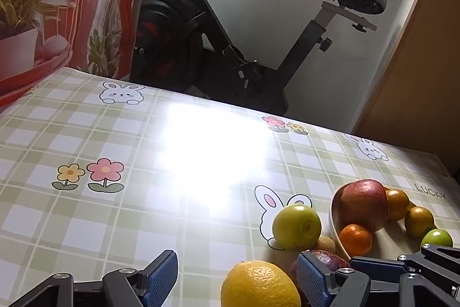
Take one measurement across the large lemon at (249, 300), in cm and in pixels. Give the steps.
Real span ≈ 5.6 cm
Opposite edges: (220, 300), (300, 300)
Span in the image = 300 − 220 = 80 px
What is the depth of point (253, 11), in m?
1.214
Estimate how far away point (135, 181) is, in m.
0.308
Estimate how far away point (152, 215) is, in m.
0.281
